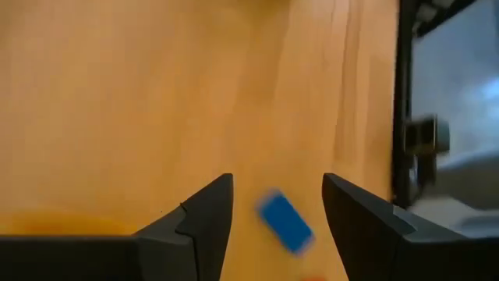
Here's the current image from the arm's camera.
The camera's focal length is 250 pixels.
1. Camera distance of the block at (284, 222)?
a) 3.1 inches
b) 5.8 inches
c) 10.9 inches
c) 10.9 inches
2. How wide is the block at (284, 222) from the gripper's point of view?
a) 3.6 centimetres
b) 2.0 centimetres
a) 3.6 centimetres
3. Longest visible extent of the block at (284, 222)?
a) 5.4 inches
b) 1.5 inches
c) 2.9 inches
c) 2.9 inches
